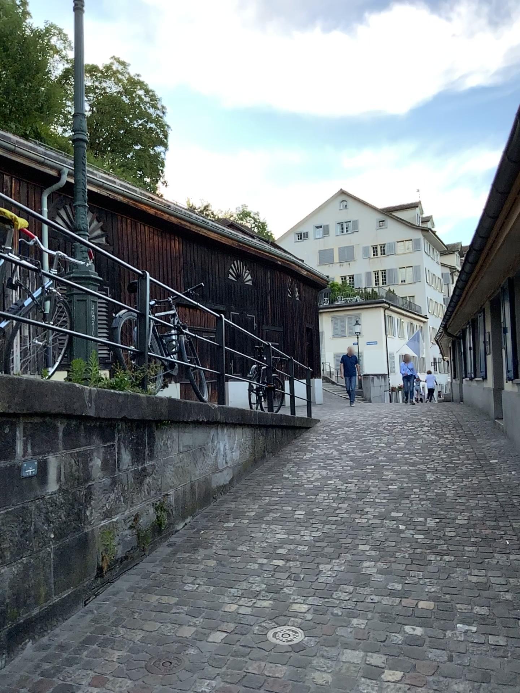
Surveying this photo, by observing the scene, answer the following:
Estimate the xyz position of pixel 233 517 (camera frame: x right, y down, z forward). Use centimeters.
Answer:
(-22, 149, 483)

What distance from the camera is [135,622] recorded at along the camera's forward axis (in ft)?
9.92

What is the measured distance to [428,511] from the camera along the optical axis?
473cm

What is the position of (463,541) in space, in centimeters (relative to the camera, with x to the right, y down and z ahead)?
(143, 142, 403)

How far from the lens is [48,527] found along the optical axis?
3.04 m

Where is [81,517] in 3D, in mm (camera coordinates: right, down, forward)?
(-1029, 1032, 3344)

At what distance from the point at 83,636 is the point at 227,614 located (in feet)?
2.42

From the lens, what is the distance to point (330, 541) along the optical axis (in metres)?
4.14

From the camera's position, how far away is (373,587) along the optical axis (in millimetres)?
3355

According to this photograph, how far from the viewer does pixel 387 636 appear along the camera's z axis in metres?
2.82

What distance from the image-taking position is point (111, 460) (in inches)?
146

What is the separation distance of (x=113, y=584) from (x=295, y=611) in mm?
1153

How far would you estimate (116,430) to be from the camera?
3.76 metres

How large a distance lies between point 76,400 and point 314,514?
2.47m

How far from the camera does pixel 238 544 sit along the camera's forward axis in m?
4.16
